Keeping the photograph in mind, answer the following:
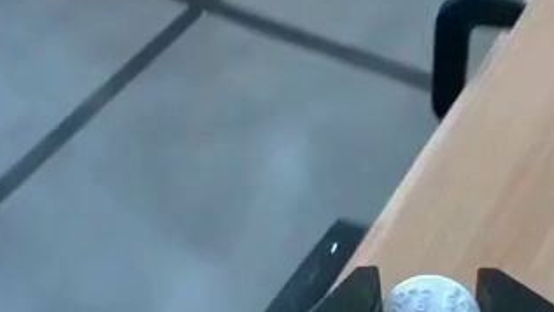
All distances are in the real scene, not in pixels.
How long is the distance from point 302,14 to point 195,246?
2.835 ft

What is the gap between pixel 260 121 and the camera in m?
1.609

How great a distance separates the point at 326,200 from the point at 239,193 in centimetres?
22.7

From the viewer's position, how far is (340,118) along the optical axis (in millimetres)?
1553

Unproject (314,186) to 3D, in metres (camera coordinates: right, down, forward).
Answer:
(0.097, 0.077, 1.428)

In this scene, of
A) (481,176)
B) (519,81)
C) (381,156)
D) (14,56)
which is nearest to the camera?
(481,176)

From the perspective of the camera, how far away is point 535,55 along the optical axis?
25.4cm

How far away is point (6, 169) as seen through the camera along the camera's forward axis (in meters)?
1.706

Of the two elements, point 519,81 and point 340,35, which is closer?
point 519,81

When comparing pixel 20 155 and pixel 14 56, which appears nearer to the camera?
pixel 20 155

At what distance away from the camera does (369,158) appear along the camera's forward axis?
1.442m

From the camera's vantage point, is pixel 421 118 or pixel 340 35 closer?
pixel 421 118

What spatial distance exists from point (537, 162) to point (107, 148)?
61.40 inches

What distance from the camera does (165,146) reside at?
64.25 inches

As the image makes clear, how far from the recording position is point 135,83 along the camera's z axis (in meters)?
1.824

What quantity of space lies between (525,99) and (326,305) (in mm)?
193

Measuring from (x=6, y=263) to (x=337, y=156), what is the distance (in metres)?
0.846

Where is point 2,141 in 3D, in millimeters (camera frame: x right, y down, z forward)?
(-761, -36, 1781)

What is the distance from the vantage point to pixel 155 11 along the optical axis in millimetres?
2035

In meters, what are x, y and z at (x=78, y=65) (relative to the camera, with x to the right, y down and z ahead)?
(-0.604, -0.276, 1.936)

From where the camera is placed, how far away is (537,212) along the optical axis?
0.204m

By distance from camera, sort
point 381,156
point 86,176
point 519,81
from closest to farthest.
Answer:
point 519,81
point 381,156
point 86,176

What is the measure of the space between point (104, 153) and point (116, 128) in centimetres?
8.8
